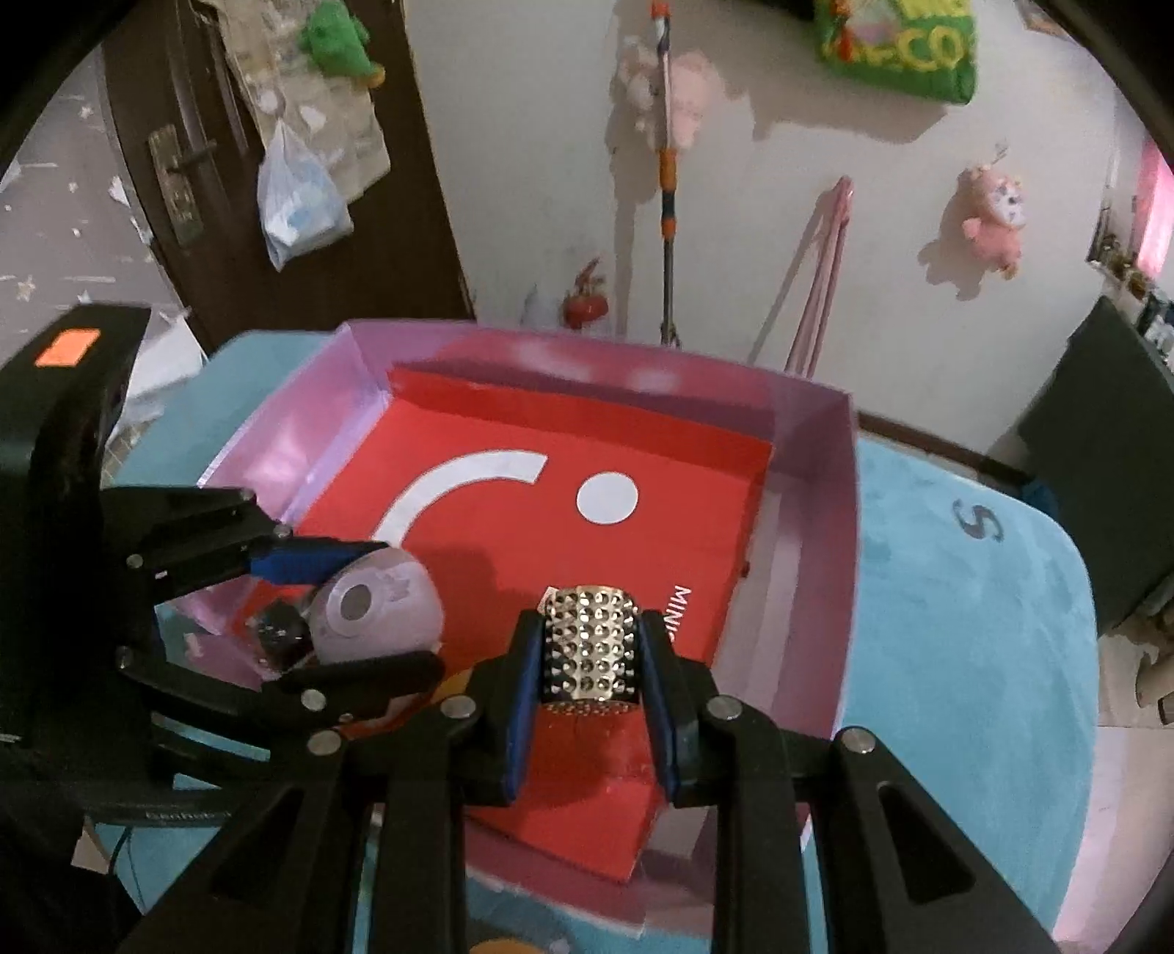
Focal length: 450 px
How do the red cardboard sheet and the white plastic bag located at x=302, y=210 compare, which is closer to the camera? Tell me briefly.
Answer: Should be the red cardboard sheet.
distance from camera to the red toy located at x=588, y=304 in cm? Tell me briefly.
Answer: Roughly 112.8 centimetres from the viewpoint.
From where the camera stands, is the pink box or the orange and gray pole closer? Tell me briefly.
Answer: The pink box, it seems.
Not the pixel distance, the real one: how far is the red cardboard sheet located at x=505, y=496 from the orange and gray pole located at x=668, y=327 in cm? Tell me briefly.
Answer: Roughly 90.4 centimetres.
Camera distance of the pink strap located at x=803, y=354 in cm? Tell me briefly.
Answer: 104.4 centimetres.
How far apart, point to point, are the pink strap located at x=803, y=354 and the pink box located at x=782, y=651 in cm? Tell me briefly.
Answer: My estimate is 109.5 centimetres.
